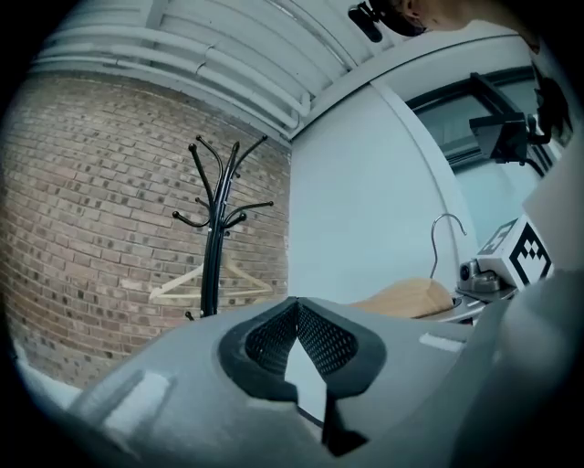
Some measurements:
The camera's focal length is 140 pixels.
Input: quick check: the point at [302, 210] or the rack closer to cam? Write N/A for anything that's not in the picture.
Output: Looks like the rack.
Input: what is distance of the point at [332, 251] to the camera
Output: Roughly 0.80 m.
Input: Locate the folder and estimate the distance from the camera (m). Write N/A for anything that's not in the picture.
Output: N/A
